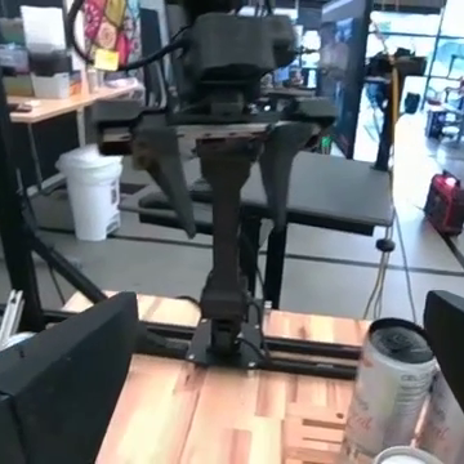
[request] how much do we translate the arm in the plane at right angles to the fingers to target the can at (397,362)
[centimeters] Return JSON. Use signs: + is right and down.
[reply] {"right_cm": 10.5, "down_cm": 14.7}
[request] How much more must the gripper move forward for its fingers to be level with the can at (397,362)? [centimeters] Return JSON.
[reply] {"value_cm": 16.6}
